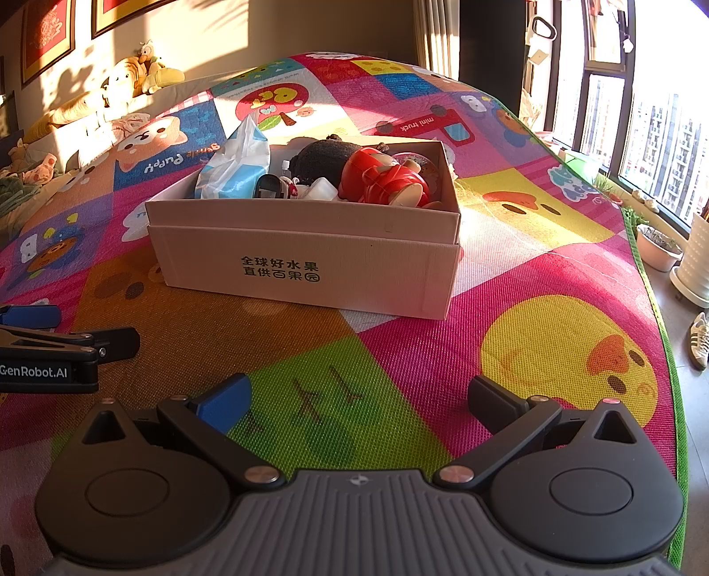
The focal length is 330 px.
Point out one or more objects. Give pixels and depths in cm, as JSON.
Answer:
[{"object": "colourful cartoon play mat", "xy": [554, 275], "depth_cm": 22.5}]

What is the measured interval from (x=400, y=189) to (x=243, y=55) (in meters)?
1.510

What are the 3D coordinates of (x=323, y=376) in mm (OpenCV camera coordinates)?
(-17, 39, 160)

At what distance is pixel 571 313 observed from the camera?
0.193 metres

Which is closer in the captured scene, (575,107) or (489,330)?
(489,330)

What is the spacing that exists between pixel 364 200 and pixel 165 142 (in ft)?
1.441

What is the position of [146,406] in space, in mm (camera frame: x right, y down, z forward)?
(-110, 56, 139)

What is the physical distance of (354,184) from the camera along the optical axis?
0.733ft

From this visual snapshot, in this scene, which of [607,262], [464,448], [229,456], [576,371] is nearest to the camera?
[229,456]

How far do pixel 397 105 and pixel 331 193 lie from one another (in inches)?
15.40

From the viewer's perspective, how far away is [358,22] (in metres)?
1.042

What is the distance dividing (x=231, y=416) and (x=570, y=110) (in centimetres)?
387.0

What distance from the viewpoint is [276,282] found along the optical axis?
19.5 centimetres

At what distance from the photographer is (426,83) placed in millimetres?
522

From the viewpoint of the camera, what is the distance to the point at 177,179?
1.319 feet

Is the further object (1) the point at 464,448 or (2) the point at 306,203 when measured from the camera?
(2) the point at 306,203

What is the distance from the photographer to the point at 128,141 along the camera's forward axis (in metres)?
0.429

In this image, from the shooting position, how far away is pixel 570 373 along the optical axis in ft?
0.513
